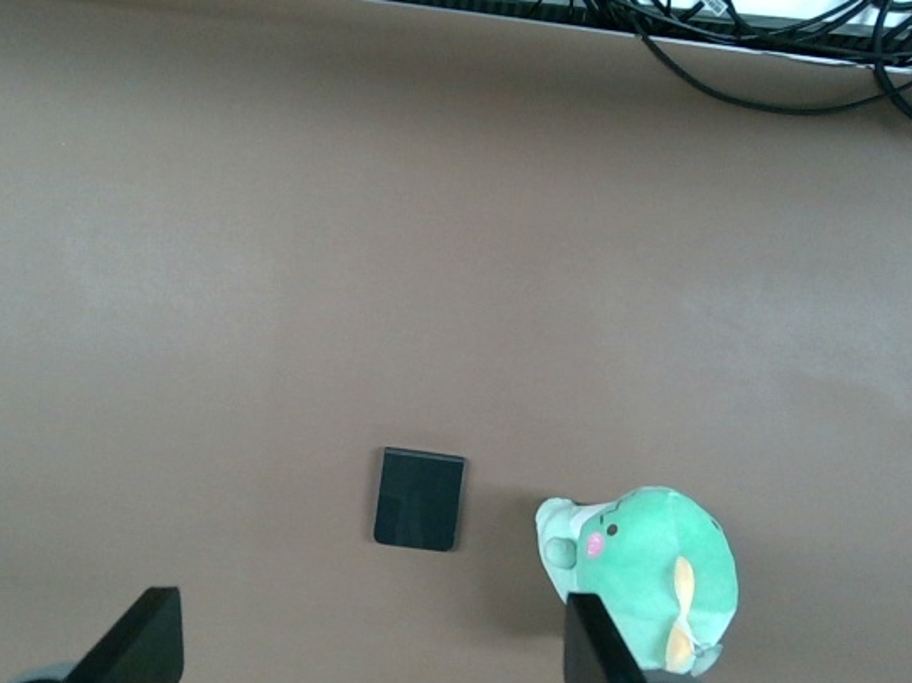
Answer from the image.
**remaining gripper advance to the plush toy in millimeters?**
Something like 240 mm.

**distance from fingertips to the phone in millimeters?**
419 mm away.

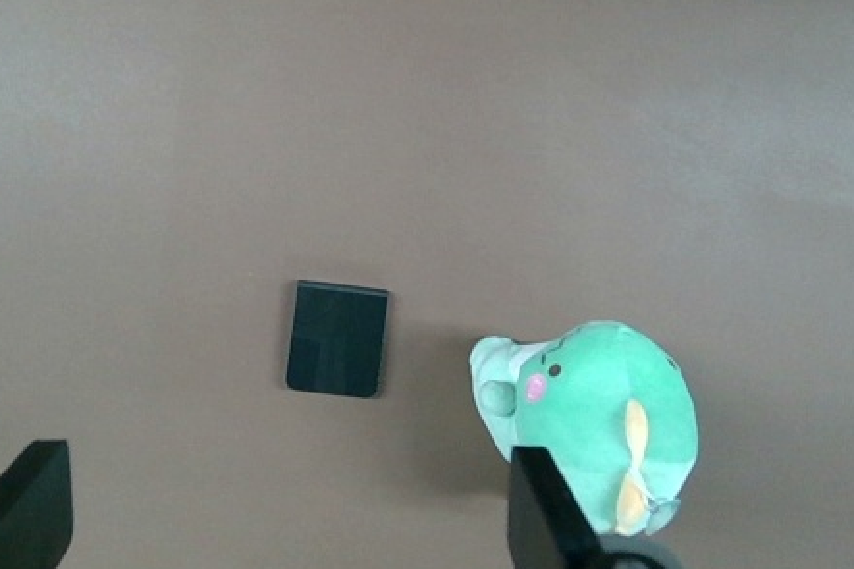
**remaining gripper advance to the plush toy in millimeters?**
Something like 243 mm.

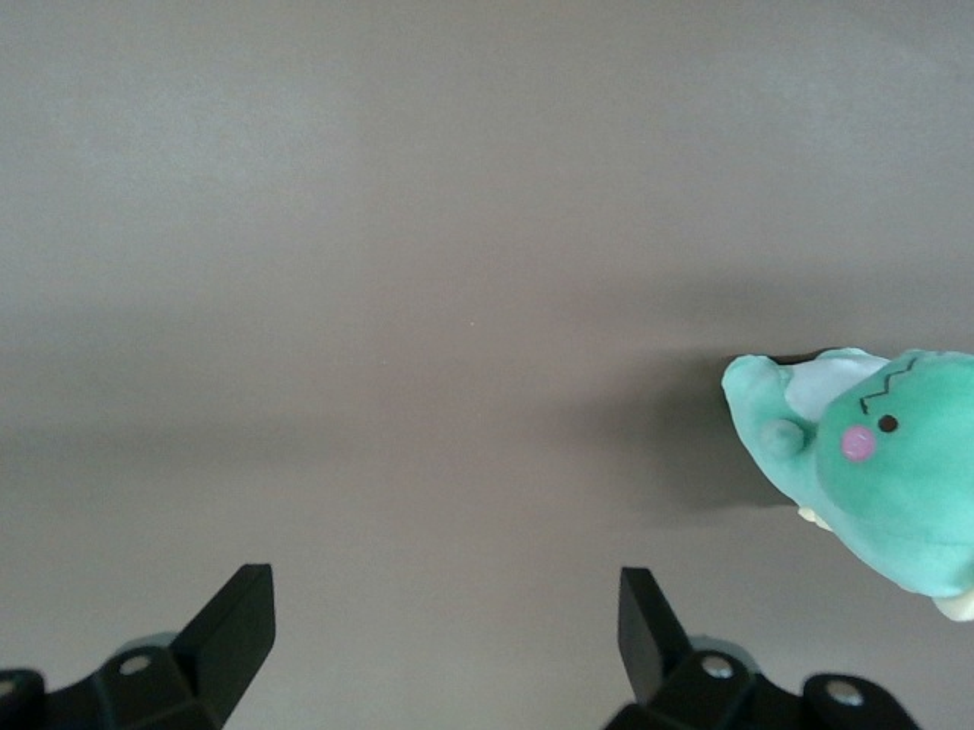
**remaining gripper advance to the plush toy in millimeters?**
Something like 122 mm.

